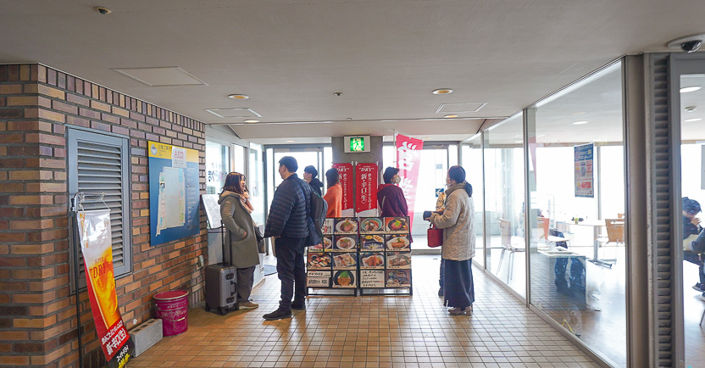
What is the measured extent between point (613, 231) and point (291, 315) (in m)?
3.31

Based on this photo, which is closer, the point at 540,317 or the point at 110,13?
the point at 110,13

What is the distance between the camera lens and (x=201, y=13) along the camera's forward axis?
2076mm

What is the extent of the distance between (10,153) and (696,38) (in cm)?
455

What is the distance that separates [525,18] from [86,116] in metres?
3.28

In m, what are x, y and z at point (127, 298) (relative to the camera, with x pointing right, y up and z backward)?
(-2.03, -1.03, -3.73)

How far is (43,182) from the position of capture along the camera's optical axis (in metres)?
2.87

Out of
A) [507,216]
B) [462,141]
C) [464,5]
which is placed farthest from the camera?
[462,141]

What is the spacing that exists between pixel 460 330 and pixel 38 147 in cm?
383

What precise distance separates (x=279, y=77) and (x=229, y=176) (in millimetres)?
1871

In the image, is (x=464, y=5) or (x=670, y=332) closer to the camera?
(x=464, y=5)

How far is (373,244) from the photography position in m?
5.43

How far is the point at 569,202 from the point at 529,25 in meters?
2.11

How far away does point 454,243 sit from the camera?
175 inches

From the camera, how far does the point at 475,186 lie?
7.08m

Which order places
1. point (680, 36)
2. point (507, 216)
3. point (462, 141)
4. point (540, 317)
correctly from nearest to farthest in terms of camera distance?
point (680, 36) → point (540, 317) → point (507, 216) → point (462, 141)

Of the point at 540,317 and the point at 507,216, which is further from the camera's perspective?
the point at 507,216

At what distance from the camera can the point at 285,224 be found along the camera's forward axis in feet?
14.8

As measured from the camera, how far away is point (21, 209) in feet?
9.38

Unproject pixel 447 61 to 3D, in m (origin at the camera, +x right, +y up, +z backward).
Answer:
(0.68, 0.87, -2.90)

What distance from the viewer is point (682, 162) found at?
277 cm

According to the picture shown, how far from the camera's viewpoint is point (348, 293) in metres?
5.50

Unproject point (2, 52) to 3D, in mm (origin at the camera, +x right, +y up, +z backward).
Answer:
(-2207, 825, -2650)
